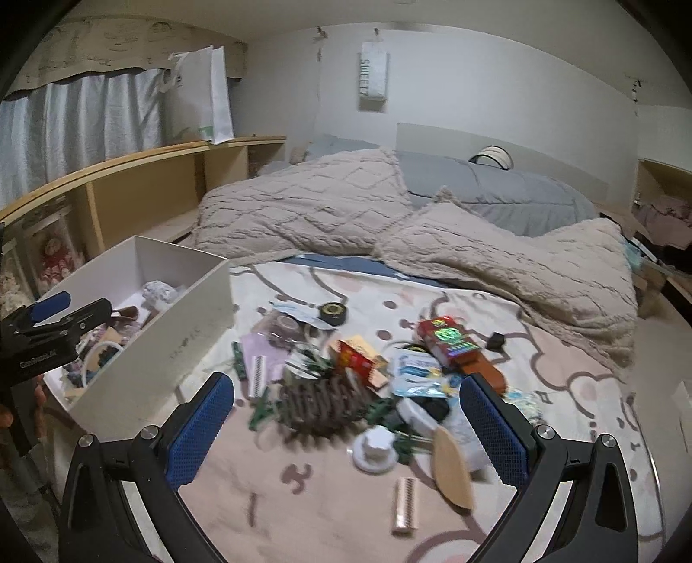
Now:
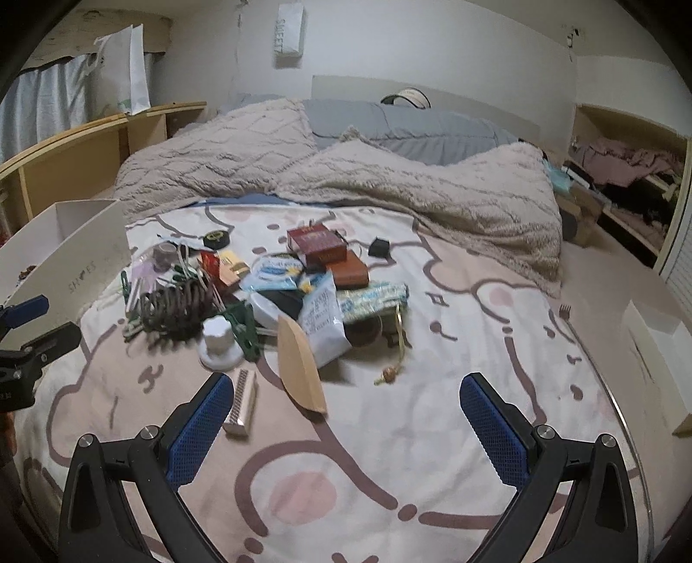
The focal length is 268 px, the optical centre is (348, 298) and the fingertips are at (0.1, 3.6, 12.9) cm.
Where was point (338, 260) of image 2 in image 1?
[471, 361]
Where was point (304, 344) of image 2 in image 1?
[459, 453]
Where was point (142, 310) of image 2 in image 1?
[282, 405]
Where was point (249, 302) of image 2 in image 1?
[394, 403]
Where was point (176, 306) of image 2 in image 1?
[333, 411]
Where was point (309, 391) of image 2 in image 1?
[465, 494]
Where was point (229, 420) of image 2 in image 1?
[404, 525]
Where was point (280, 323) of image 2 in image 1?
[437, 433]
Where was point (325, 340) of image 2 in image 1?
[480, 451]
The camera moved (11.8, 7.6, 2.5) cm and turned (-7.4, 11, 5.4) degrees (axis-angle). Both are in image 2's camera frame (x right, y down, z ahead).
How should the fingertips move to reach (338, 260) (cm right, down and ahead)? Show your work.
Same point in image 1: (471, 361)
Lens distortion: too large to triangulate
Depth: about 33.5 cm
Right of the camera = (x - centre x) * depth / focal length = (338 - 348) * 33.5 / 268 = -1.2 cm
Down from the camera = (y - centre y) * depth / focal length = (260 - 298) * 33.5 / 268 = -4.8 cm
Offset = (right, down, depth) - fingertips = (-1.2, -4.8, 33.5) - (0.1, 3.6, 12.9) = (-1.3, -8.4, 20.6) cm
Between the fingers? no
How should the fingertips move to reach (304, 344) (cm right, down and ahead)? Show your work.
Same point in image 1: (459, 453)
Lens distortion: too large to triangulate
Depth: about 22.6 cm
Right of the camera = (x - centre x) * depth / focal length = (304 - 348) * 22.6 / 268 = -3.7 cm
Down from the camera = (y - centre y) * depth / focal length = (344 - 298) * 22.6 / 268 = 3.9 cm
Offset = (right, down, depth) - fingertips = (-3.7, 3.9, 22.6) - (0.1, 3.6, 12.9) = (-3.8, 0.3, 9.7) cm
Between the fingers? no
